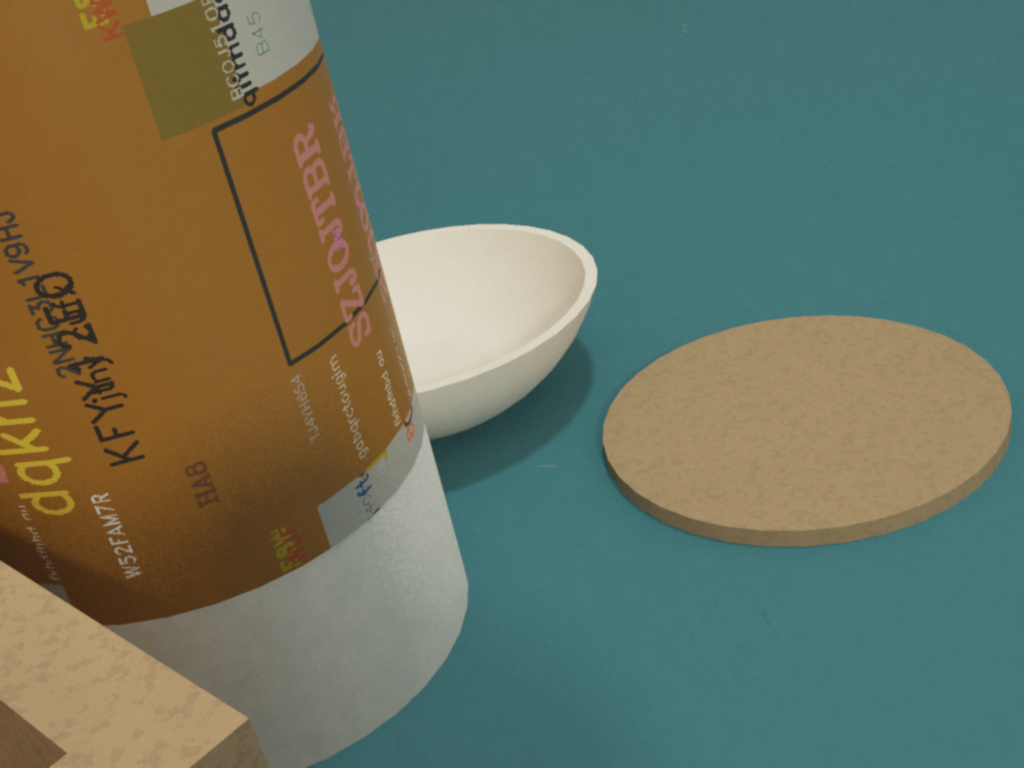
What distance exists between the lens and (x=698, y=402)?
0.961ft

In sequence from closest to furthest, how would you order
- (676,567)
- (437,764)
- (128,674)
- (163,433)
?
1. (128,674)
2. (163,433)
3. (437,764)
4. (676,567)

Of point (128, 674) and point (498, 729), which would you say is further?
point (498, 729)

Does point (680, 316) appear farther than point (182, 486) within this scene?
Yes

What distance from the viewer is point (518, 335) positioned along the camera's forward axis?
33.9 cm

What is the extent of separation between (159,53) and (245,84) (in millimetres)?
15

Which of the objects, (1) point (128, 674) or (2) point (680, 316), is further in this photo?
(2) point (680, 316)

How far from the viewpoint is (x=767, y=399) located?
288mm

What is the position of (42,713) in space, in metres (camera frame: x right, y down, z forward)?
(-0.050, 0.035, 0.130)

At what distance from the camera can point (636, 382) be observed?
307mm

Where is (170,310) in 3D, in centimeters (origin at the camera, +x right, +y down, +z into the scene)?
(-5.0, -1.1, 17.8)

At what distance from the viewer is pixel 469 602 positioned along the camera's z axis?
251 millimetres

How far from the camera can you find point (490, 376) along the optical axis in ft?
0.916

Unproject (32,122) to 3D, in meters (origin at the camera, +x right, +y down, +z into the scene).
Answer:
(-0.063, -0.034, 0.161)

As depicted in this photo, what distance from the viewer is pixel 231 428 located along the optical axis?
0.189 m

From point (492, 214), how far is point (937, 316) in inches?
6.89

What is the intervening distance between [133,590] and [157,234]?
0.060 meters

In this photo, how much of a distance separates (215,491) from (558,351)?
12.1 cm

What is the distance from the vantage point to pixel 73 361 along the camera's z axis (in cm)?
17.7

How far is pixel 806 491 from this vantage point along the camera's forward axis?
10.02 inches

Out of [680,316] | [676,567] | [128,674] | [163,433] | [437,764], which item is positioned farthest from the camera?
[680,316]

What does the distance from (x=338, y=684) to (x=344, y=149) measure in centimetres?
9.3

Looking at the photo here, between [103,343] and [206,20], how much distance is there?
48 mm
